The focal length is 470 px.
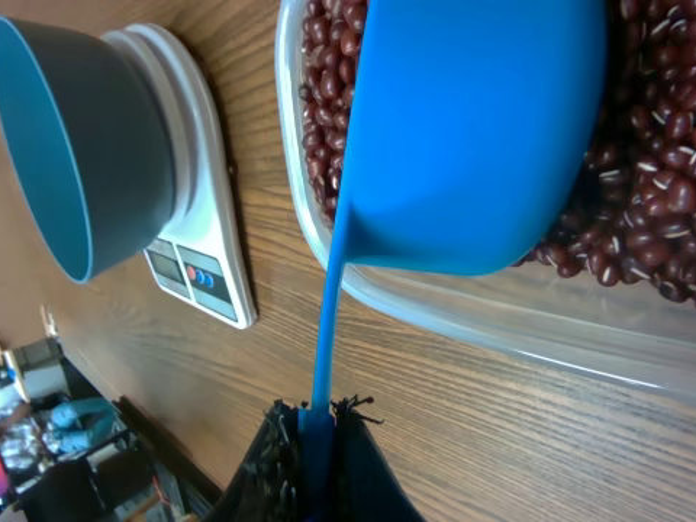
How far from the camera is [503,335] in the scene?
129 millimetres

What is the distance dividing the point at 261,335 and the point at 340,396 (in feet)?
0.28

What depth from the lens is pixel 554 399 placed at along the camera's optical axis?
20.3 centimetres

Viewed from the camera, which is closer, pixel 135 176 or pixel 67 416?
pixel 135 176

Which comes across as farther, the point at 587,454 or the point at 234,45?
the point at 234,45

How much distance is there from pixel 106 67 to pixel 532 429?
0.29 m

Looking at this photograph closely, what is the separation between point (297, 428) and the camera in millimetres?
78

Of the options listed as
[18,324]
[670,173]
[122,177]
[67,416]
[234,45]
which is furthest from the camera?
[67,416]

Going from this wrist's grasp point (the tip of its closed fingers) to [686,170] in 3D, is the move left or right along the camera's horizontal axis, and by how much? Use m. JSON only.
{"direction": "right", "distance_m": 0.083}

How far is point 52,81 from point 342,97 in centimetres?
18.3

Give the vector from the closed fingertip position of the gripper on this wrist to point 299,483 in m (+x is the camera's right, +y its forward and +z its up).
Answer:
(-0.002, -0.031, 0.004)

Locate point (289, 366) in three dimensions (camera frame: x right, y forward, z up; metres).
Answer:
(-0.044, 0.349, -0.078)

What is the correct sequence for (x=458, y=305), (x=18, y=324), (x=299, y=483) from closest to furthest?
(x=299, y=483) < (x=458, y=305) < (x=18, y=324)

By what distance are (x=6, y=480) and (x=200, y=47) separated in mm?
3466

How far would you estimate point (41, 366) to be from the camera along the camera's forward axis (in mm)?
3647

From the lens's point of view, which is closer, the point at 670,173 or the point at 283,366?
the point at 670,173

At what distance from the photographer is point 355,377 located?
0.30 metres

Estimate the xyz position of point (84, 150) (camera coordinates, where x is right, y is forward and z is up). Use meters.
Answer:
(-0.136, 0.237, 0.058)

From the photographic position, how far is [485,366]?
22.3 centimetres

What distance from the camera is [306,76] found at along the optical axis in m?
0.14

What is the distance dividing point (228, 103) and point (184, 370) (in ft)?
1.05

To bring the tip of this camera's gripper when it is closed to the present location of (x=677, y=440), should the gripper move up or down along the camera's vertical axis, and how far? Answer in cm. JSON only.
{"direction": "down", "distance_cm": 3.0}

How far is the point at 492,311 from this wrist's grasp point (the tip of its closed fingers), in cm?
6.4

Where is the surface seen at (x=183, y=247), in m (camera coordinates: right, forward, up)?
(-0.130, 0.367, 0.011)

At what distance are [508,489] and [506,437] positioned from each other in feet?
0.10

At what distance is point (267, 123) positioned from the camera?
282 millimetres

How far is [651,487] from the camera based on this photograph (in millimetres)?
185
